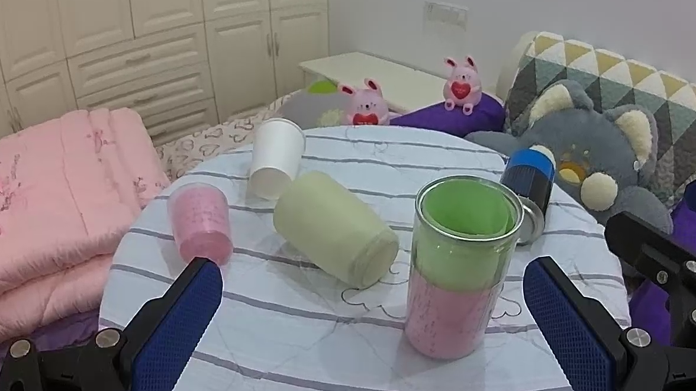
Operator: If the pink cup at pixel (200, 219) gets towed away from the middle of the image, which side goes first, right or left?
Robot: left
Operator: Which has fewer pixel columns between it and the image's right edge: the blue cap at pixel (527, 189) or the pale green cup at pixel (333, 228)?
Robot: the blue cap
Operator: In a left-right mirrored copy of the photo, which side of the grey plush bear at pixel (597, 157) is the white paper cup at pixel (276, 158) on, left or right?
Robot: right
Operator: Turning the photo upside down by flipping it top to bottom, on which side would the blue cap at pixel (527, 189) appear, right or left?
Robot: right
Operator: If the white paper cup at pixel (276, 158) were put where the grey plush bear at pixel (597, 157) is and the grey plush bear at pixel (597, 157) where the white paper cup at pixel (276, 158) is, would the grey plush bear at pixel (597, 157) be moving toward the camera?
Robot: yes
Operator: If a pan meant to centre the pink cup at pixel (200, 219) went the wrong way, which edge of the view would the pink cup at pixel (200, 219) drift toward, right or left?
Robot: left
